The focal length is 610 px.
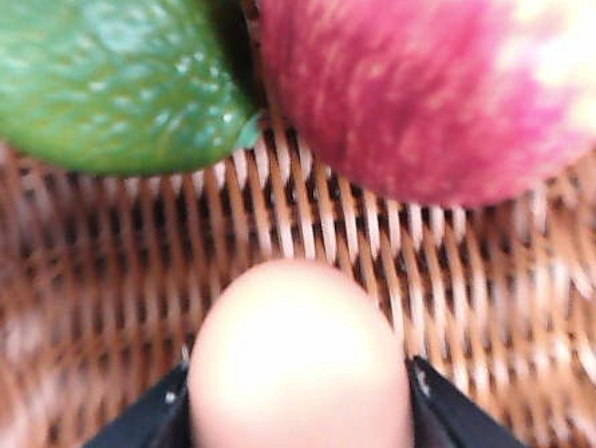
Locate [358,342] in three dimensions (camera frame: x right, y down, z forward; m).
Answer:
(0.011, 0.021, 0.107)

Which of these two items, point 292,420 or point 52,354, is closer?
point 292,420

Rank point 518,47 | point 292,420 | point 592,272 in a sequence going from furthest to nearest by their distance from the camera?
point 592,272
point 292,420
point 518,47

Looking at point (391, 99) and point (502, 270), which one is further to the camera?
point (502, 270)

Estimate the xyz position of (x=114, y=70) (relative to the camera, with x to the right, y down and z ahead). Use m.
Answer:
(-0.030, -0.025, 0.100)

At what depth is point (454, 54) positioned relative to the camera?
0.256ft

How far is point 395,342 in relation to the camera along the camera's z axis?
0.117 meters

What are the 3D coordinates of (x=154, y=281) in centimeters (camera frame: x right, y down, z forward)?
(-3.5, 1.4, 14.7)

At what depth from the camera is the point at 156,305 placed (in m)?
0.147

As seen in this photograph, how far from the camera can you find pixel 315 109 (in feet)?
0.323

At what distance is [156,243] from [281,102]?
0.173ft

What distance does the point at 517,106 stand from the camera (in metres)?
0.082

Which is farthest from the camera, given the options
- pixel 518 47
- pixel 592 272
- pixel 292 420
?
pixel 592 272

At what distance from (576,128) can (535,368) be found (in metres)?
0.081

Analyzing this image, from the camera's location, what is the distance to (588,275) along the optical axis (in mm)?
144

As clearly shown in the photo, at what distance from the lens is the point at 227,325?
0.358ft

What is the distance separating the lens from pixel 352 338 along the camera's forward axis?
0.107 meters

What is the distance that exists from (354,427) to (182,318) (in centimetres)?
5.9

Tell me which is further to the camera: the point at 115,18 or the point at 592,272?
the point at 592,272

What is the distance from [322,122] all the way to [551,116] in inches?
1.38

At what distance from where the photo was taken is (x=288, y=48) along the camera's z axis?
0.308 ft
